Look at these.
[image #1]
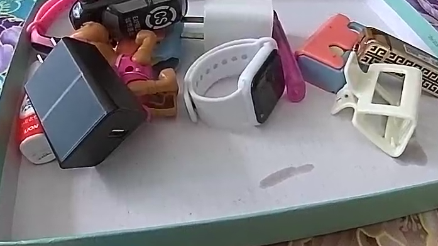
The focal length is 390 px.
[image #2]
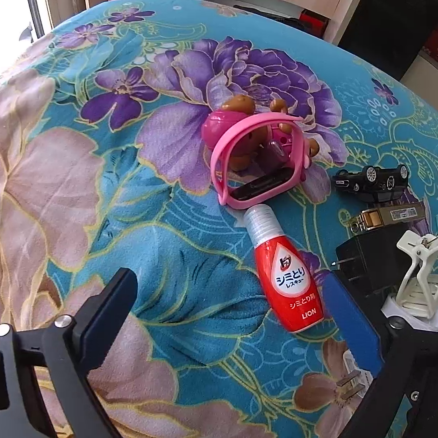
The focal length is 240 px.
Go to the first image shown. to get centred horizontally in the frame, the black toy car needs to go right.
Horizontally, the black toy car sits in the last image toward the right.
